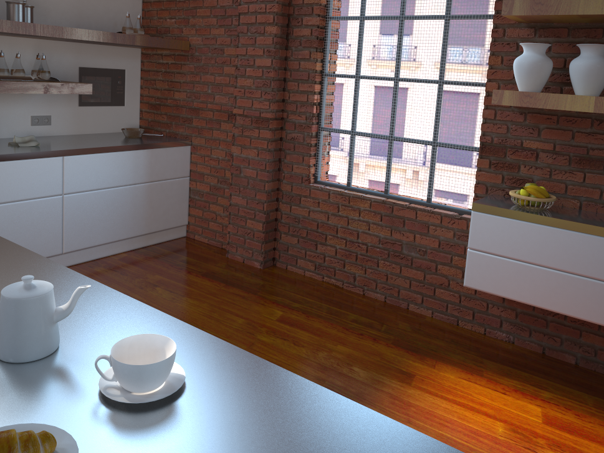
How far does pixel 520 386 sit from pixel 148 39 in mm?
3482

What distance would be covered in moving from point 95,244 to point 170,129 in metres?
1.25

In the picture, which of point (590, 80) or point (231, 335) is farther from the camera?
point (231, 335)

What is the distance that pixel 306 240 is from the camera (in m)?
4.15

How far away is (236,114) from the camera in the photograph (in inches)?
164

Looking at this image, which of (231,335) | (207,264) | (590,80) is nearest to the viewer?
(590,80)

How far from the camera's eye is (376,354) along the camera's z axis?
3.13 m

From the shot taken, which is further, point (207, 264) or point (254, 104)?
point (207, 264)

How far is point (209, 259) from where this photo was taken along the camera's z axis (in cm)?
441

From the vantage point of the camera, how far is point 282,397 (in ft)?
3.46

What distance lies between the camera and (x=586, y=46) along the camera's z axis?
2561 millimetres

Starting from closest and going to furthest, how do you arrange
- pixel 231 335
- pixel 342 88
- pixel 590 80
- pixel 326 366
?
pixel 590 80, pixel 326 366, pixel 231 335, pixel 342 88

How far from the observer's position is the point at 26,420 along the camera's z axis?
95cm

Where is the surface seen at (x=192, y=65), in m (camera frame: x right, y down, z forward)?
(-0.94, -1.37, 4.56)

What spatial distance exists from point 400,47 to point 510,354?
198 cm

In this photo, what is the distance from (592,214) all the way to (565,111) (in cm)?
56

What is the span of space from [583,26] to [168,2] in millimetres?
3338

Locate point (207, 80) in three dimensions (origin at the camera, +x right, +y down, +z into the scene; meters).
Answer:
(-0.79, -1.22, 4.47)

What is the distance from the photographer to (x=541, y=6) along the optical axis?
2.56 metres

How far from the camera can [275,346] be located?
3145mm

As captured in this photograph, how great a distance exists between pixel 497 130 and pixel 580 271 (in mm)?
908

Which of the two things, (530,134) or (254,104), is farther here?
(254,104)

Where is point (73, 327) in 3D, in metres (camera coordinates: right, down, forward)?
(-0.51, 0.22, 1.26)
